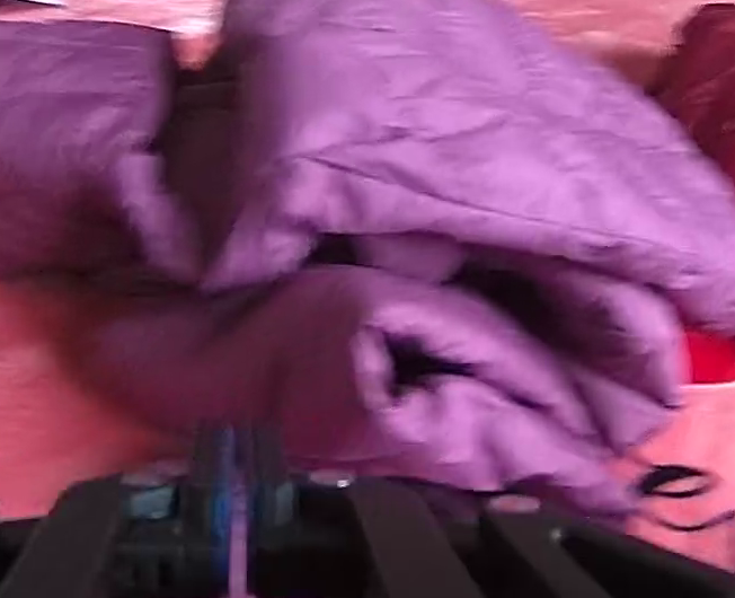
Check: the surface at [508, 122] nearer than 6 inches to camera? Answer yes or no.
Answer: no
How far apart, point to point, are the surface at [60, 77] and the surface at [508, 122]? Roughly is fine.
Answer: My estimate is 7 inches.
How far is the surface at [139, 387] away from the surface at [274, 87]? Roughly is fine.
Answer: Roughly 5 inches.
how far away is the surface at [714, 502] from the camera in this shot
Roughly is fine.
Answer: The depth is 13 inches.
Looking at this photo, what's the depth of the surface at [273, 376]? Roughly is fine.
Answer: 10 inches or so.
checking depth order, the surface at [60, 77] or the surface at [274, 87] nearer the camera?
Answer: Looks like the surface at [274, 87].
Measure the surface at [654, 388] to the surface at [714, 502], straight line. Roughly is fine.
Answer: About 3 inches, straight-line.
